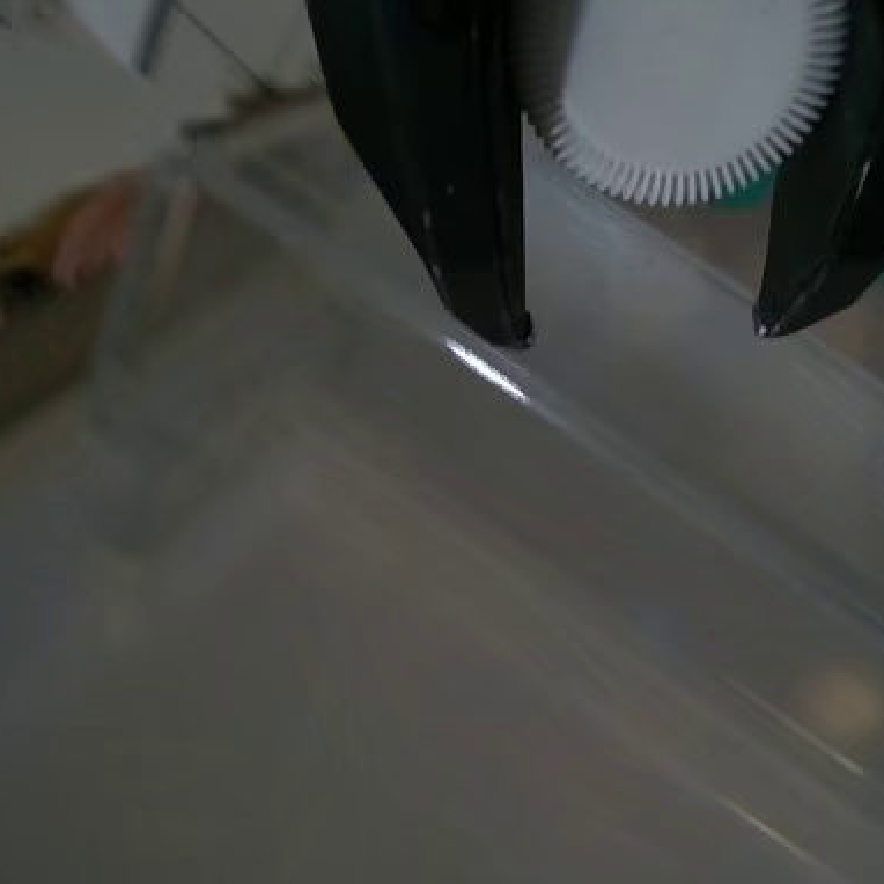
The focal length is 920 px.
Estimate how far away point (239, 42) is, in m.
0.901
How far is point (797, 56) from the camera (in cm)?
7.5
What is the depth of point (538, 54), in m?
0.077
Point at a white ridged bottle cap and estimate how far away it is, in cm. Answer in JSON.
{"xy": [676, 26], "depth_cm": 7.5}
